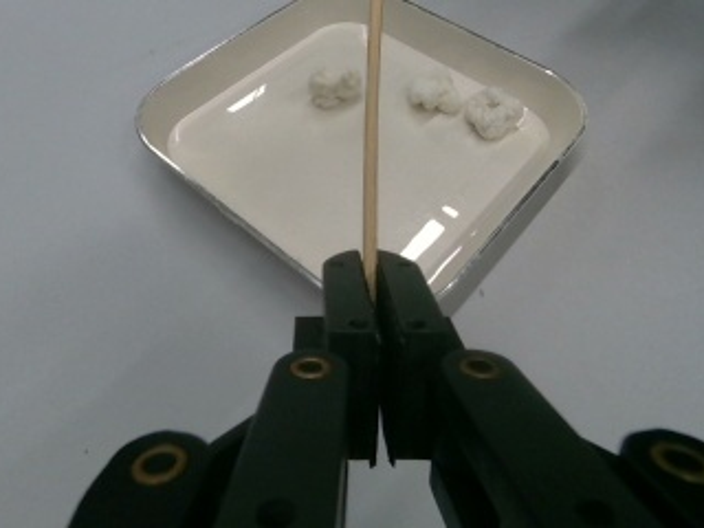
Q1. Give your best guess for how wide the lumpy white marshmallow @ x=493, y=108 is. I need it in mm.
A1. 22 millimeters

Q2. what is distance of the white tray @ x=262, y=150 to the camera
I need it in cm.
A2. 20.6 centimeters

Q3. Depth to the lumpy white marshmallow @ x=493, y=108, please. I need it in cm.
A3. 20.9 centimeters

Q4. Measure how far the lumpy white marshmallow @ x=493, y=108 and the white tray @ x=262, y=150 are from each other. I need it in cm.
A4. 10.3 centimeters

